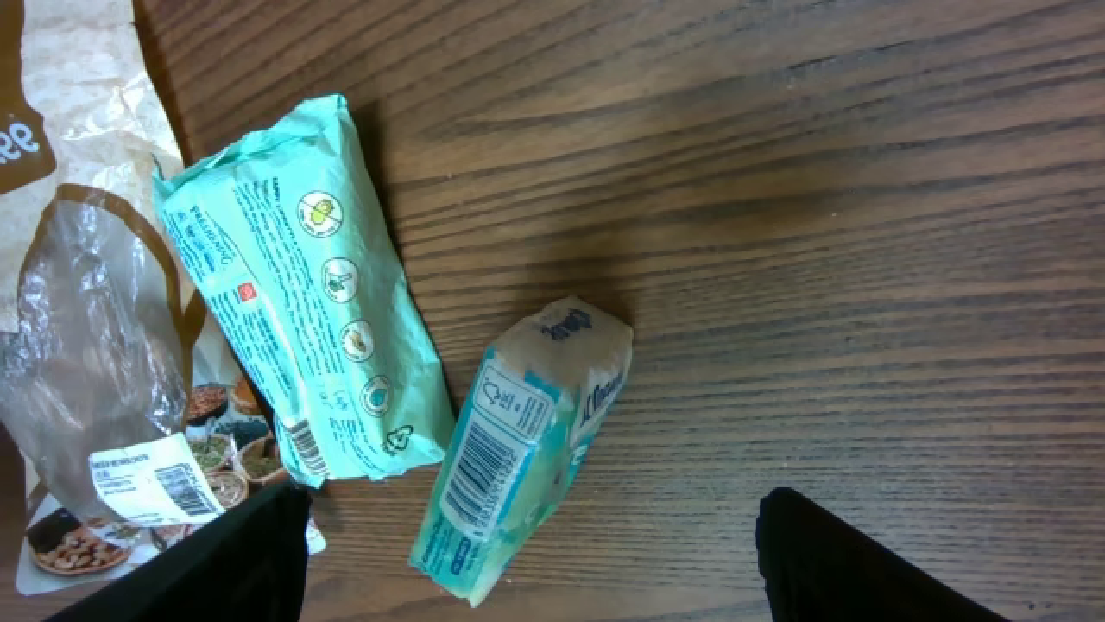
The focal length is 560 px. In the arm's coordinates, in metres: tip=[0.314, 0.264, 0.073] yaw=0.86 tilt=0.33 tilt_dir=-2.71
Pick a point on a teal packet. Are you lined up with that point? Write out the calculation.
Teal packet: at (555, 370)
Spot straight below the gripper: (600, 407)
Gap right in the image: about -0.008 m
Gap up in the image: about 0.012 m
Image right, in the arm's axes = (cos(yaw), sin(yaw)) = (cos(0.86), sin(0.86)) = (0.652, 0.758)
Image up, in the arm's axes = (-sin(yaw), cos(yaw)) = (-0.758, 0.652)
Move = gap right * image right + gap up * image up = -0.008 * (0.652, 0.758) + 0.012 * (-0.758, 0.652) = (-0.014, 0.002) m
Target = tip + move = (0.314, 0.264) + (-0.014, 0.002) = (0.300, 0.266) m
Length of the move = sqrt((-0.014)^2 + 0.002^2) = 0.014 m
Lined up (within 0.02 m)? 0.014 < 0.02, so yes
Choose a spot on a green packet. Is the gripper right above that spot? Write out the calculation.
Green packet: at (270, 215)
Spot straight below the gripper: (600, 407)
Gap right in the image: about -0.101 m
Gap up in the image: about 0.039 m
Image right, in the arm's axes = (cos(yaw), sin(yaw)) = (cos(0.86), sin(0.86)) = (0.652, 0.758)
Image up, in the arm's axes = (-sin(yaw), cos(yaw)) = (-0.758, 0.652)
Move = gap right * image right + gap up * image up = -0.101 * (0.652, 0.758) + 0.039 * (-0.758, 0.652) = (-0.095, -0.051) m
Target = tip + move = (0.314, 0.264) + (-0.095, -0.051) = (0.219, 0.213) m
Length of the move = sqrt((-0.095)^2 + (-0.051)^2) = 0.108 m
Lined up (within 0.02 m)? 0.108 >= 0.02, so no
